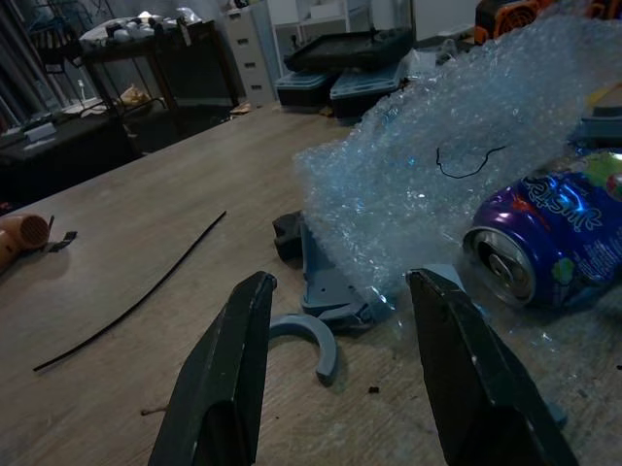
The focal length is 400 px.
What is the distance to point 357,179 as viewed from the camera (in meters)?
0.269

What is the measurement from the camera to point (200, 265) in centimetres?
34.9

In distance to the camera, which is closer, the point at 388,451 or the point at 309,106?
the point at 388,451

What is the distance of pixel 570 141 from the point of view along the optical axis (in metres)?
0.290

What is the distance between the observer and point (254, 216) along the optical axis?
1.308 ft

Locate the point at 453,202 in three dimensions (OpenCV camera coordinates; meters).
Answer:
(0.092, -0.019, 0.266)

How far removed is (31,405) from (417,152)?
1.006ft

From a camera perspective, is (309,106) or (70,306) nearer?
(70,306)

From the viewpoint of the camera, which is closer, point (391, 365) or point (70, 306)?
point (391, 365)

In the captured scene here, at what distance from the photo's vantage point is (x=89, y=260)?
0.400 metres

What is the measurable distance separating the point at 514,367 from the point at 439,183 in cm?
21.4

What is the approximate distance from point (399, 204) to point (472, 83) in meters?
0.111

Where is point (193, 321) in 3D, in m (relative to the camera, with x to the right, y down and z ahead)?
(-0.089, 0.067, 0.291)

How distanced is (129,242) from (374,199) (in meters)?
0.278

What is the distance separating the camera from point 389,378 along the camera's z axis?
0.219 m

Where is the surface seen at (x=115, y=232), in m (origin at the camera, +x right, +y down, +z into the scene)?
(-0.221, 0.002, 0.438)

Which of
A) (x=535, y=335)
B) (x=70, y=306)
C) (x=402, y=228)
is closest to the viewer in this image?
(x=535, y=335)

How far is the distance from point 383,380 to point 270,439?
67 millimetres

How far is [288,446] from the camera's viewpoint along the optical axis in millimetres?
200

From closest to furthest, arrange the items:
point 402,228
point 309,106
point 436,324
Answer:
1. point 436,324
2. point 402,228
3. point 309,106

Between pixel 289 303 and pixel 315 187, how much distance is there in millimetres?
85

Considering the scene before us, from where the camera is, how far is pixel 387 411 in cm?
20.4

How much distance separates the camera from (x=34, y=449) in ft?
0.755
